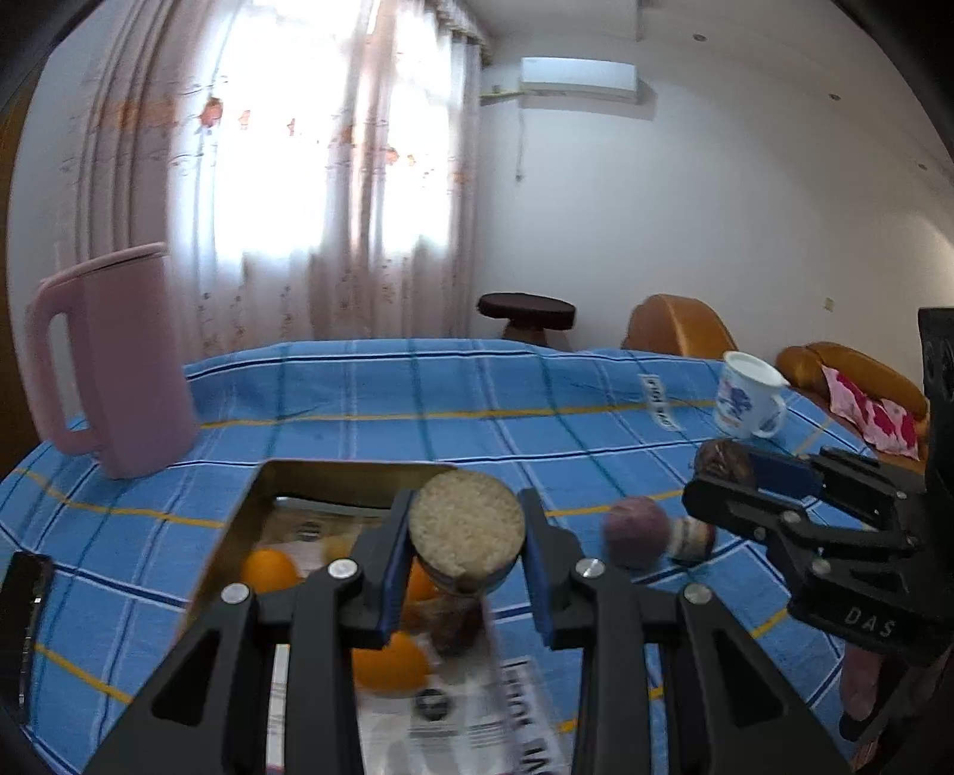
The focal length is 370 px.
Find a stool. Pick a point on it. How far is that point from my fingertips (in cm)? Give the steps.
Where the fingertips would meet: pixel (466, 502), depth ≈ 13.1 cm
Stool: pixel (528, 313), depth ≈ 199.7 cm
Ahead = object depth - fingertip depth = 199.7 - 13.1 = 186.6 cm
Right of the fingertips ≈ 34.9 cm
Down from the fingertips ≈ -57.0 cm
Distance = √(ahead² + right² + down²) = √(186.6² + 34.9² + (-57.0)²) = 198.2 cm
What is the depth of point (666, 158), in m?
1.757
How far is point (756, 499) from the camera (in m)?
0.097
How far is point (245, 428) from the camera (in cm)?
33.8
